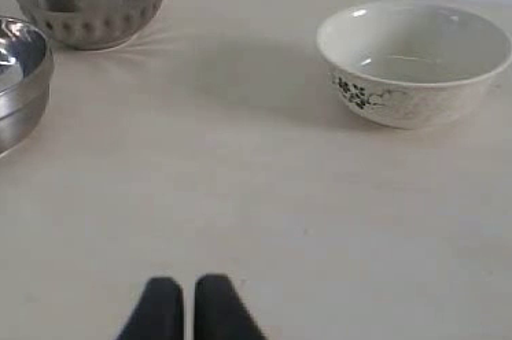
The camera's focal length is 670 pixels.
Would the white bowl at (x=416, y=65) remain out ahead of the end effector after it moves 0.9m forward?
Nope

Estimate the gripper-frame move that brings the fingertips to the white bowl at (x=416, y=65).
17.4cm right / 5.1cm down / 39.8cm forward

